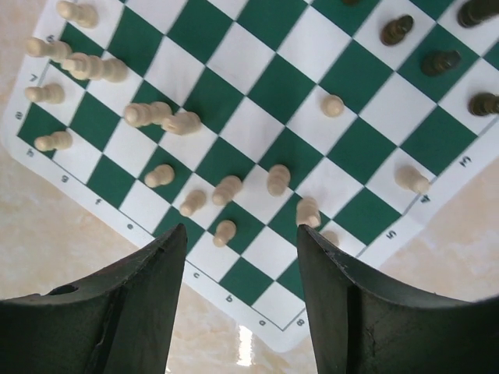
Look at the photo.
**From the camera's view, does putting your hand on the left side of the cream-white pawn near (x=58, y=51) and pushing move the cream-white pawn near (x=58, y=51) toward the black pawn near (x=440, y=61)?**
Yes.

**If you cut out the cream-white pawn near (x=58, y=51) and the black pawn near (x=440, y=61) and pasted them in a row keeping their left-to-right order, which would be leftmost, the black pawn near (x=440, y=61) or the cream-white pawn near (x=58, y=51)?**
The cream-white pawn.

